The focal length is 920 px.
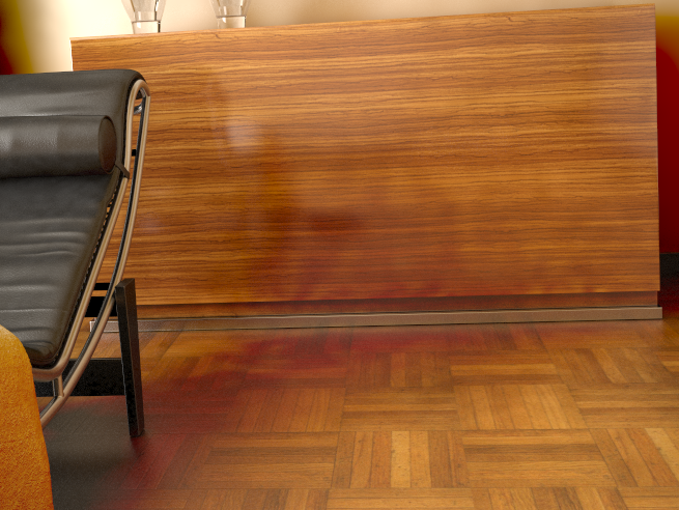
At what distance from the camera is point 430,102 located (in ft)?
8.52

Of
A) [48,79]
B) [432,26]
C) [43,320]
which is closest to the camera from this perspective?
[43,320]

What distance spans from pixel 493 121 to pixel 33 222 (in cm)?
132

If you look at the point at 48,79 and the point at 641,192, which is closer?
the point at 48,79

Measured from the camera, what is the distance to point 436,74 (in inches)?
101

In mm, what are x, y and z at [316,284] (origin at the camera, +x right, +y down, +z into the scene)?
(-68, 85, 2732)

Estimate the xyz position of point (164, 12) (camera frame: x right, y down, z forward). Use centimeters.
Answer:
(-59, -82, 302)

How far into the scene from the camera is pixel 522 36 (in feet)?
8.33

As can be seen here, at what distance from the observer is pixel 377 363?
2437 millimetres

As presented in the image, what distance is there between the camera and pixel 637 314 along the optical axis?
270 centimetres

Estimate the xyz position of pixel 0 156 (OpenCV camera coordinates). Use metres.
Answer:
(-0.72, -0.21, 1.92)

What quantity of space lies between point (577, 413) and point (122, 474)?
97 centimetres

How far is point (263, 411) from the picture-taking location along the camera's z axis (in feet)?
7.06

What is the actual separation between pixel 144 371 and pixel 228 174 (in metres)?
0.62

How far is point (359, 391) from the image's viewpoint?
2247 millimetres

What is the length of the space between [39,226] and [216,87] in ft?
2.91

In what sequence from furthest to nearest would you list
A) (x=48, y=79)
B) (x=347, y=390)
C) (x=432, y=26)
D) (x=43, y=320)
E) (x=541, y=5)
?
(x=541, y=5)
(x=432, y=26)
(x=347, y=390)
(x=48, y=79)
(x=43, y=320)

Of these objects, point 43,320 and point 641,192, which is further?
point 641,192

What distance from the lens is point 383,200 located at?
266 centimetres

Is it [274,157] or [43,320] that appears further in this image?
[274,157]

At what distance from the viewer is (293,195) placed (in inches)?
105

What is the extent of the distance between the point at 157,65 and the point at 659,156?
1.65m

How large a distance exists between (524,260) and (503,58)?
58 cm
